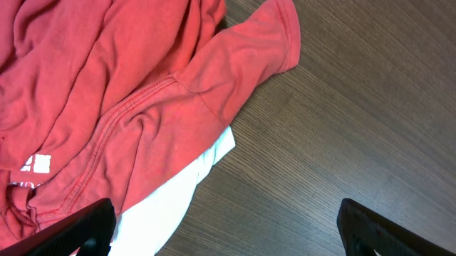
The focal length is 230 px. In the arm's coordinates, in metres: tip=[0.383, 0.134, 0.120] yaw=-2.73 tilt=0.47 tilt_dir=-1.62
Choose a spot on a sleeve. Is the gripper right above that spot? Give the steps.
Sleeve: pixel (251, 52)
Where the gripper would land: (197, 159)
Error right in the image ≈ 0.045 m
Error up in the image ≈ 0.097 m
Image right, in the arm's axes = (cos(yaw), sin(yaw)) = (cos(-2.73), sin(-2.73)) = (-0.916, -0.400)
Image up, in the arm's axes = (-sin(yaw), cos(yaw)) = (0.400, -0.916)
Move = error right * image right + error up * image up = 0.045 * (-0.916, -0.400) + 0.097 * (0.400, -0.916) = (-0.002, -0.107) m
Target = tip + move = (0.383, 0.134) + (-0.002, -0.107) = (0.381, 0.027) m
Distance to move = sqrt((-0.002)^2 + (-0.107)^2) = 0.107 m
Lined up (within 0.02 m)? 0.107 >= 0.02, so no
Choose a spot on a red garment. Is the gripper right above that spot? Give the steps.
Red garment: pixel (92, 52)
Where the gripper would land: (197, 159)
Error right in the image ≈ -0.080 m
Error up in the image ≈ 0.086 m
Image right, in the arm's axes = (cos(yaw), sin(yaw)) = (cos(-2.73), sin(-2.73)) = (-0.916, -0.400)
Image up, in the arm's axes = (-sin(yaw), cos(yaw)) = (0.400, -0.916)
Move = error right * image right + error up * image up = -0.080 * (-0.916, -0.400) + 0.086 * (0.400, -0.916) = (0.108, -0.047) m
Target = tip + move = (0.383, 0.134) + (0.108, -0.047) = (0.491, 0.087) m
Distance to move = sqrt(0.108^2 + (-0.047)^2) = 0.118 m
Lined up (within 0.02 m)? 0.118 >= 0.02, so no
